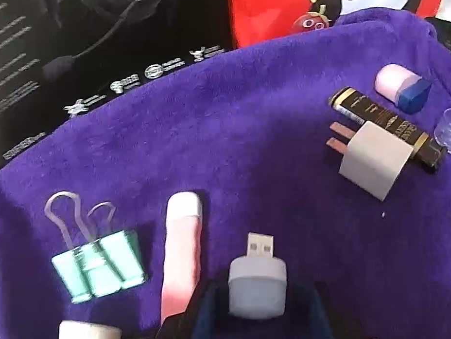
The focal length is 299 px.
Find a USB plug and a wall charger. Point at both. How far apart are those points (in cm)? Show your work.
USB plug: pixel (257, 280), depth ≈ 11.1 cm
Wall charger: pixel (374, 161), depth ≈ 13.1 cm
Gap in the image plane ≈ 7.3 cm
Depth gap = 13.1 − 11.1 = 2.0 cm
Total distance = √(gap in the image plane² + depth gap²) = √(7.3² + 2.0²) = 7.6 cm
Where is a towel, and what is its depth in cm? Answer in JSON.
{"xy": [248, 139], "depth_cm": 16.7}
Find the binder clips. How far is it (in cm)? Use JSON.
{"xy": [99, 268], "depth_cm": 12.1}
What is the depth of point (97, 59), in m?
0.155
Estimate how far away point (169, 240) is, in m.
0.130
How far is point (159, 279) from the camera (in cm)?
13.2
